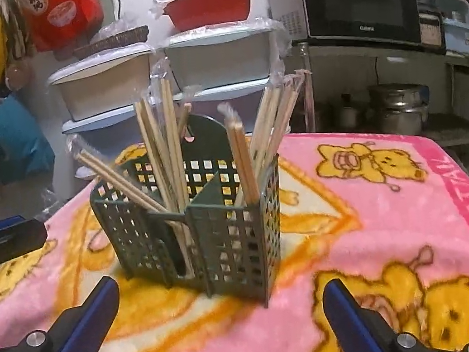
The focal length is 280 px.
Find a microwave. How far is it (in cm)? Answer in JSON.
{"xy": [327, 0], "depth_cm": 59.2}
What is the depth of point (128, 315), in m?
0.263
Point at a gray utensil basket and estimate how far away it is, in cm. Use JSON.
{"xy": [235, 254], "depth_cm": 23.1}
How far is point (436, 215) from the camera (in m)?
0.296
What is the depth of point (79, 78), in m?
0.665
